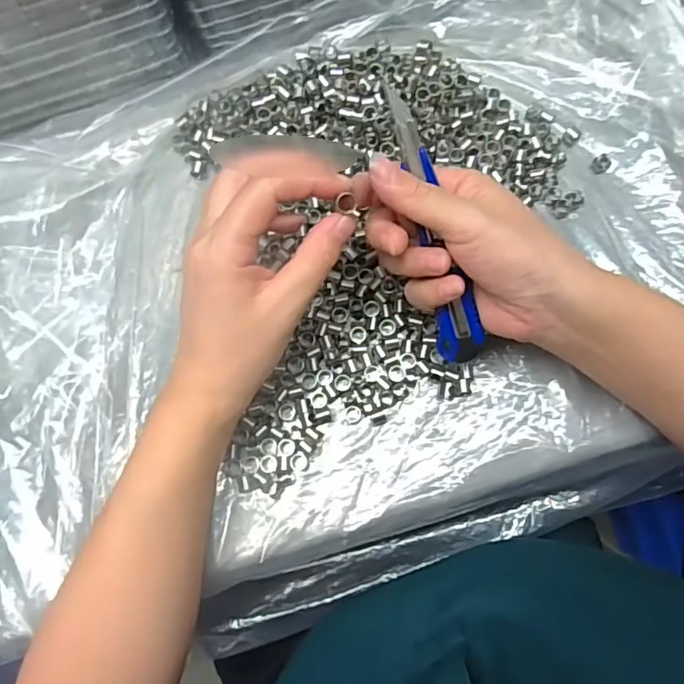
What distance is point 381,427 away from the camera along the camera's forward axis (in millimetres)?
332

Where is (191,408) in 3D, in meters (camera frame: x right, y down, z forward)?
(-0.071, 0.033, 0.263)

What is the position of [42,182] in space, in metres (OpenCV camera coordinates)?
(-0.183, -0.096, 0.344)

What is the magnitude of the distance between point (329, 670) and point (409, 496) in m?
0.100

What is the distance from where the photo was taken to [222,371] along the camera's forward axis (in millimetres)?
257

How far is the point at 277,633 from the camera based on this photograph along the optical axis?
0.342 metres

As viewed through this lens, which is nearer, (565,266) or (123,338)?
(565,266)

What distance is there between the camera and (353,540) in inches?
12.51

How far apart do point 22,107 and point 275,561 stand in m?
0.336

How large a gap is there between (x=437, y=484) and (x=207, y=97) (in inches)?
11.68

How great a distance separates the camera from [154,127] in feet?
1.283

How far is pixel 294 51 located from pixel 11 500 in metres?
0.342

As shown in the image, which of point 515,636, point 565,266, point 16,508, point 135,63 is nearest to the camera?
point 515,636

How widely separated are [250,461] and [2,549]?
156 mm

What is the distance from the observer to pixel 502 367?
336 millimetres

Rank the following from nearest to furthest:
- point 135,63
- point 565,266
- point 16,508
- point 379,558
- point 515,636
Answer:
point 515,636
point 565,266
point 16,508
point 135,63
point 379,558

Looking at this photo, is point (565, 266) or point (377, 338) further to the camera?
point (377, 338)

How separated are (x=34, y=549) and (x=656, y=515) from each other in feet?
2.889

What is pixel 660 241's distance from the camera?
0.346 meters

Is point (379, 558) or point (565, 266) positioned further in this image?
point (379, 558)

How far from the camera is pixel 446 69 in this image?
0.374 meters

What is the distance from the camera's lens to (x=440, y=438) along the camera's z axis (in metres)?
0.328

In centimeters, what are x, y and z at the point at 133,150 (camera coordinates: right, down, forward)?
(-14.2, -12.9, 38.4)
